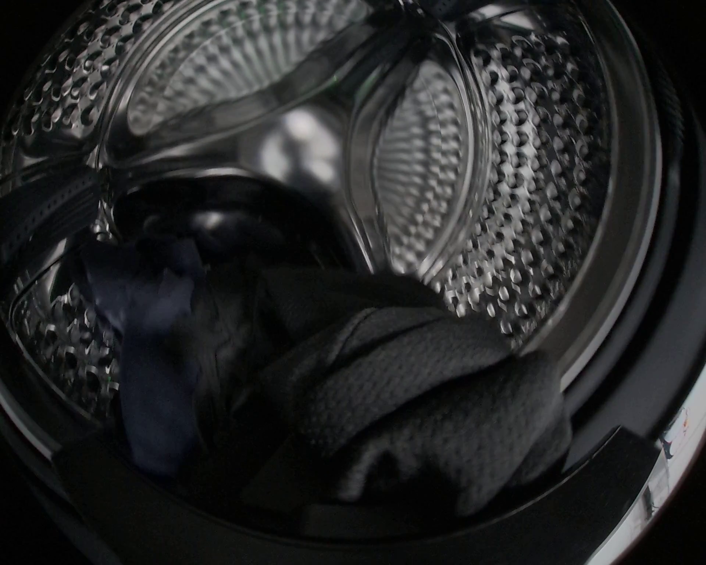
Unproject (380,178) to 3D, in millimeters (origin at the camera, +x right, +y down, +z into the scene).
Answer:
(29, -112, 191)

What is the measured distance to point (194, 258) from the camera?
166 millimetres

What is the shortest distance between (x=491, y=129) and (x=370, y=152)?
168 mm

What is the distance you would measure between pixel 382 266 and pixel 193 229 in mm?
230

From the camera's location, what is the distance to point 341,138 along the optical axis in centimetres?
14.8

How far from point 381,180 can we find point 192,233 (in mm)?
216

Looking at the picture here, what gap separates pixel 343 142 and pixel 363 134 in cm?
2.2

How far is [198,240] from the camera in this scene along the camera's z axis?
17.2 centimetres

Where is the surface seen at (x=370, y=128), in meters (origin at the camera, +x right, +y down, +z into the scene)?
(0.016, -0.144, 0.150)

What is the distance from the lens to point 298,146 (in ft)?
0.466

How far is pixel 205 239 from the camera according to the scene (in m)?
0.177

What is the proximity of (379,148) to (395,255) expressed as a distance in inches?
5.43

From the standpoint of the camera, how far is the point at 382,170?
18.7cm

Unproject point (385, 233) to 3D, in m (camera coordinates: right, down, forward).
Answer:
(0.040, -0.060, 0.231)

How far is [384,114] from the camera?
0.145m

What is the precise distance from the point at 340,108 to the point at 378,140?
0.161 feet

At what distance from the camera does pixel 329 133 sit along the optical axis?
14.3 centimetres

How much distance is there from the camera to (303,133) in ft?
0.452
